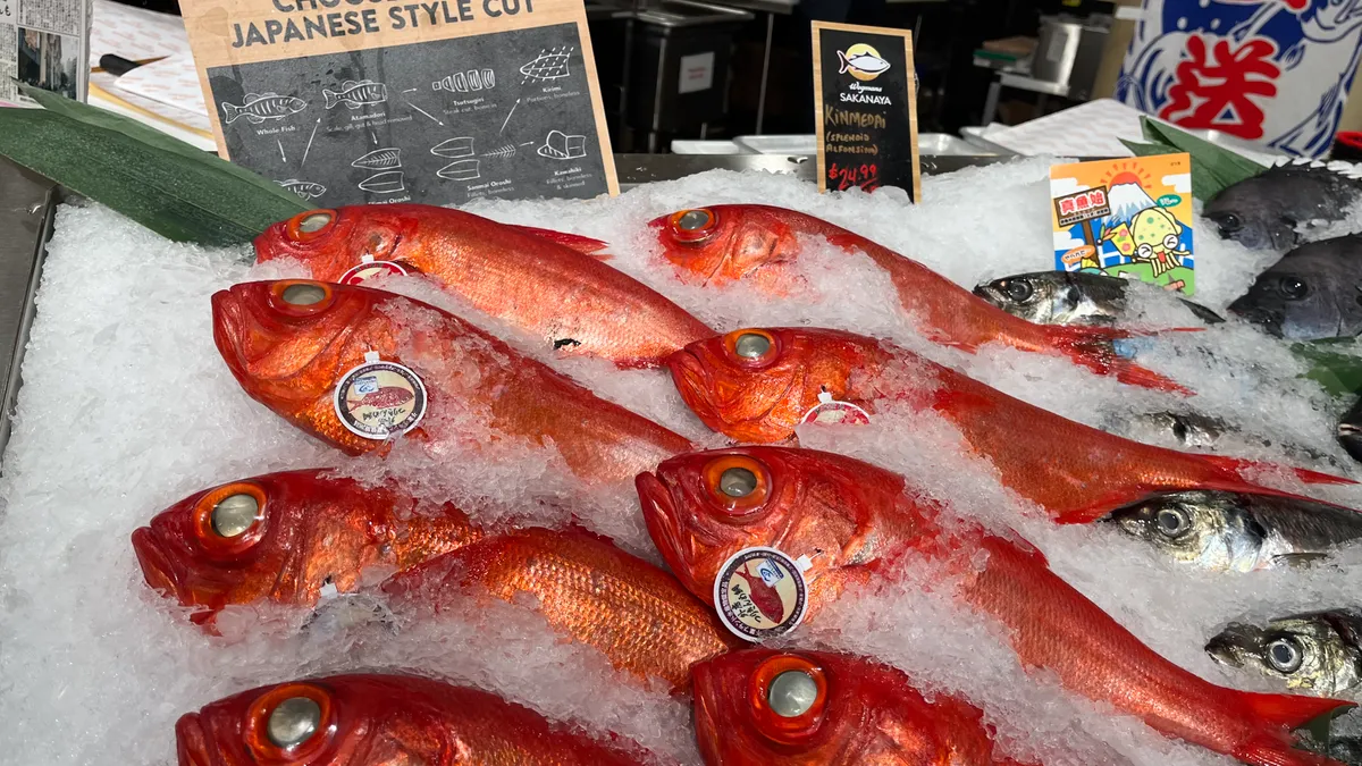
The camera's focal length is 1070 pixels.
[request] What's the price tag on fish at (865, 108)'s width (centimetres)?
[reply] about 8.7 centimetres
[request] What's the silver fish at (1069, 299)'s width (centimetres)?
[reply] about 4.1 centimetres
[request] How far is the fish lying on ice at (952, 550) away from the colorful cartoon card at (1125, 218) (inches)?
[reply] about 20.0 inches
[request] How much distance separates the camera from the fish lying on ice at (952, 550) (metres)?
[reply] about 0.524 metres
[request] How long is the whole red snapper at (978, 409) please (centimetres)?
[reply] about 40.8 centimetres
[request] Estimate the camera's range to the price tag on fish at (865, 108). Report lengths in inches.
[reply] about 36.1 inches
